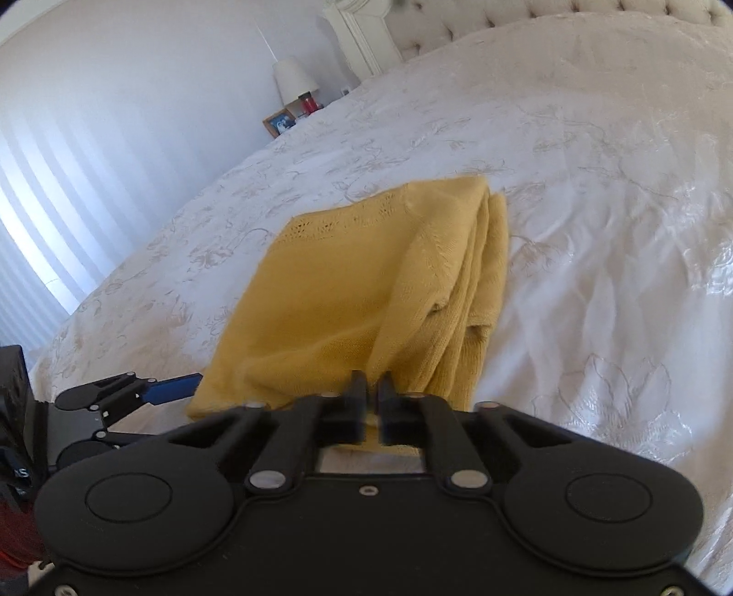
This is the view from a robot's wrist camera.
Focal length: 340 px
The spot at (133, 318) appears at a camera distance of 0.474 m.
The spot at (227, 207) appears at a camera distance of 0.655 m.
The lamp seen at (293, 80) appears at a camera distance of 1.411 m.
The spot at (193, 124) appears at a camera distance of 1.346 m.
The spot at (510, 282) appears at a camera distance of 0.203 m.
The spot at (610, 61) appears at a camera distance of 0.408 m.
